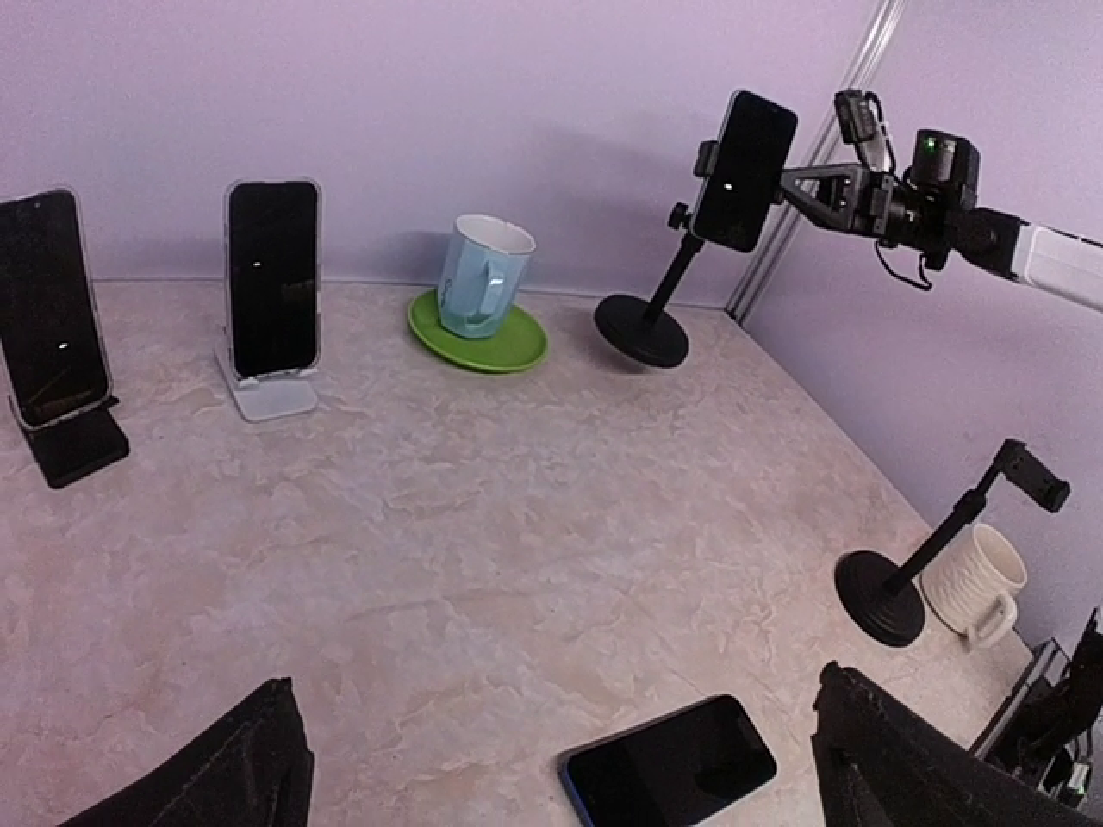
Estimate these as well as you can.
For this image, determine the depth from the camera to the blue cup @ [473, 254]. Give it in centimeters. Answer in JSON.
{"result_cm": 54.9}

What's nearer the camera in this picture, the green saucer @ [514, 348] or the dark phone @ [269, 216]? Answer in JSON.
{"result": "dark phone"}

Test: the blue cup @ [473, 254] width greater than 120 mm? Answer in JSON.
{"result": false}

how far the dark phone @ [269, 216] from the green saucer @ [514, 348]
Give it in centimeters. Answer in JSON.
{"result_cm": 30.2}

